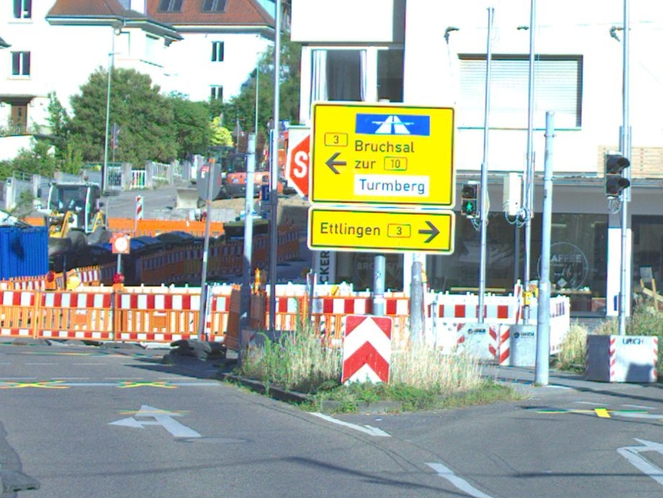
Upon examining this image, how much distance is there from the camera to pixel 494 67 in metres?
49.7

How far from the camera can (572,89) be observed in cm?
4938

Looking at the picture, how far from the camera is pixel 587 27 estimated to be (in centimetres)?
4908

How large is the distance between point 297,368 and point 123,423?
614 cm

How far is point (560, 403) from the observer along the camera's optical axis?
28161mm

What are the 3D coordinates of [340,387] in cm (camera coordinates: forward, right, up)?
(2872, 11, -158)

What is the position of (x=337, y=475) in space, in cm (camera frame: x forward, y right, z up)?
(1870, 4, -169)

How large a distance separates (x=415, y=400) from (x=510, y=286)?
77.7ft

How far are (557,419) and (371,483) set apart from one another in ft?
24.8

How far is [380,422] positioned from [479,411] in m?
2.28

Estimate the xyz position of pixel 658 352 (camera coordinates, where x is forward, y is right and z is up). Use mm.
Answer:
(32546, 4297, -1346)

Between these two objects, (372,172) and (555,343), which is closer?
(372,172)

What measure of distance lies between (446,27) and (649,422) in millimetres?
25414

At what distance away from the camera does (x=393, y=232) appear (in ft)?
95.5

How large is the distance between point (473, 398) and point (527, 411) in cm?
73

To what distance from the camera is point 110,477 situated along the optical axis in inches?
723

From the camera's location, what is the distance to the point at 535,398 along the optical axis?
28.7 meters

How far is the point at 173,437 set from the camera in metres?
22.1

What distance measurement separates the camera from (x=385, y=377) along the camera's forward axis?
26772mm
